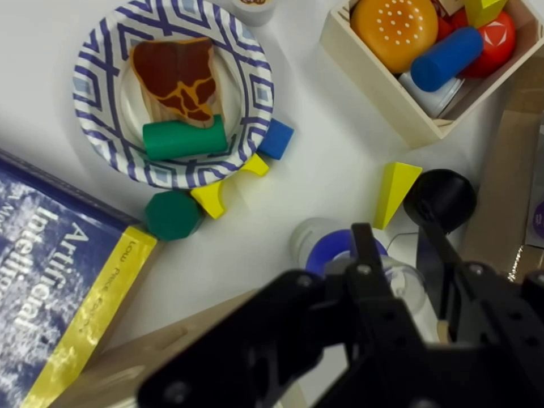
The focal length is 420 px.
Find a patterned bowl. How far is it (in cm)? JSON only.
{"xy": [94, 102], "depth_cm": 31.9}
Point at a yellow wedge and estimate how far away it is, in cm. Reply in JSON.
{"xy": [396, 193], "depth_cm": 36.4}
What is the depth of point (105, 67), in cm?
32.4
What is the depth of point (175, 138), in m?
0.32
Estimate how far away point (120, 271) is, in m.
0.30
